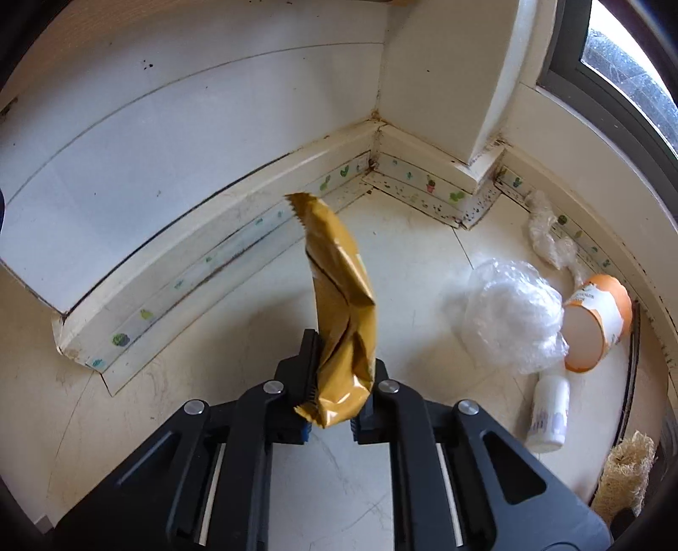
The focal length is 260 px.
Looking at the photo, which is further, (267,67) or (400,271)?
(400,271)

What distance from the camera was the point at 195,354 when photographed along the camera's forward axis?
124 mm

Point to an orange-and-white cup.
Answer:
(598, 321)

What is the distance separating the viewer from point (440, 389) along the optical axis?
0.398 feet

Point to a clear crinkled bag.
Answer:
(511, 316)

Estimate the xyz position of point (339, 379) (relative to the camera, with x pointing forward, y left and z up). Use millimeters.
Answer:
(69, -1, -31)

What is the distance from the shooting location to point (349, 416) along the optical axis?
6.6 centimetres

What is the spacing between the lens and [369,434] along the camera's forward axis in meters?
0.065

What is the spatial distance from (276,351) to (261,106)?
134 millimetres

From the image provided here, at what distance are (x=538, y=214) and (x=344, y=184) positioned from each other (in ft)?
0.658

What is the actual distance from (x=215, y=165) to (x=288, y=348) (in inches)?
4.21

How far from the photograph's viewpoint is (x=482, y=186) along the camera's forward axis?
220 mm

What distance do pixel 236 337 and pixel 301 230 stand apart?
0.084 metres

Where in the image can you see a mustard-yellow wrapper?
(344, 313)

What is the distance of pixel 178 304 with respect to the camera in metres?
0.138

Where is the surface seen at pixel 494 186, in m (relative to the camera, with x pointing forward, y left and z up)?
(0.234, -0.173, 0.089)

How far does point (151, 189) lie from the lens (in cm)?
10.2

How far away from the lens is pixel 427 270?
0.166 meters

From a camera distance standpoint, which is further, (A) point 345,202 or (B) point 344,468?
(A) point 345,202
